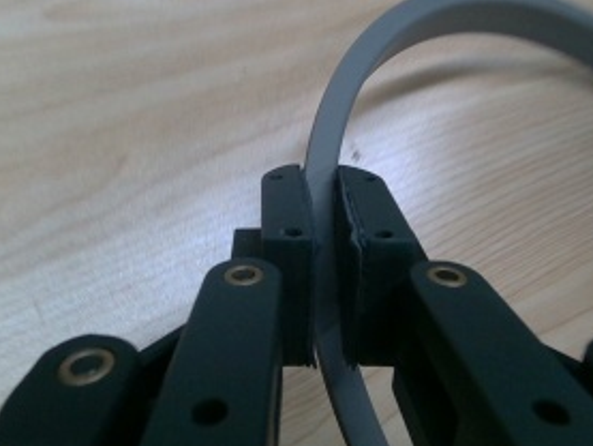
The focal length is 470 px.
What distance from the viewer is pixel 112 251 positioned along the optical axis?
0.457ft

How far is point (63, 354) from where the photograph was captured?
0.203ft

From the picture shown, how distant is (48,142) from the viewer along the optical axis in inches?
5.73

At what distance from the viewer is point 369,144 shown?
16.7 cm

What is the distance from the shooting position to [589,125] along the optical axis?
0.190 metres

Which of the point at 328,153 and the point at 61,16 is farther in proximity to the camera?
the point at 61,16

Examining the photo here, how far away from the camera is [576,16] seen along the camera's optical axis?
0.167m

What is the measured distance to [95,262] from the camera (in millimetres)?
137

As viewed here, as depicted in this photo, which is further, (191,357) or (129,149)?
(129,149)

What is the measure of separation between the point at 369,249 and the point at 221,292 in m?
0.027

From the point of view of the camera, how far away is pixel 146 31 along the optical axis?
16.5 centimetres

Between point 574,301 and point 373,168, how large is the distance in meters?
0.085

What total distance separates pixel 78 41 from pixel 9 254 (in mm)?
76

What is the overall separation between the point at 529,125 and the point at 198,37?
5.22 inches

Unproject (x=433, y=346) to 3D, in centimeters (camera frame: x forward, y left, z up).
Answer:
(6.9, -2.0, -1.8)

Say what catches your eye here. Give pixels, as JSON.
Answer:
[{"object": "grey ring", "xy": [519, 16]}, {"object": "band", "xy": [437, 37]}]

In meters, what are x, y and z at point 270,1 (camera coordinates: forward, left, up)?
(0.180, 0.010, 0.086)
